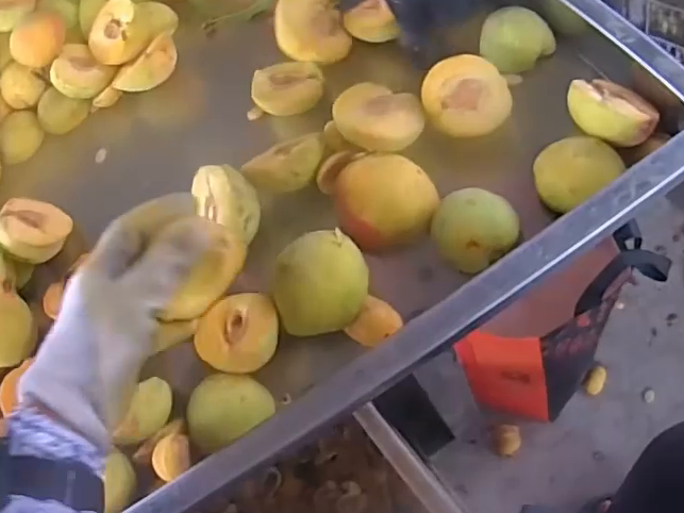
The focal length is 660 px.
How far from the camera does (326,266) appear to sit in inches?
16.09

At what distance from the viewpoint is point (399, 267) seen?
1.427ft

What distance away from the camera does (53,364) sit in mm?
327

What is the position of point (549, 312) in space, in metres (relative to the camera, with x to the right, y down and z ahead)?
(0.244, 0.062, 0.742)

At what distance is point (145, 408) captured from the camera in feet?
1.32

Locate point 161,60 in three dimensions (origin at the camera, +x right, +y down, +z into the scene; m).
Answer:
(-0.163, -0.182, 0.567)

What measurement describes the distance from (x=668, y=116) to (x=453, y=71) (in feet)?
0.51

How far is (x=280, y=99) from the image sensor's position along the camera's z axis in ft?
1.66

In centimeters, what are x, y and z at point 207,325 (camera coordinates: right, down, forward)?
(-8.9, 4.5, 42.8)

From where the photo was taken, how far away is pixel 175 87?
63.2 centimetres

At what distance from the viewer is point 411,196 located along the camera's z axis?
430 millimetres

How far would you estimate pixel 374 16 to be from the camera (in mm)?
498

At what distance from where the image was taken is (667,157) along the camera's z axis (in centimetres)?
35.7
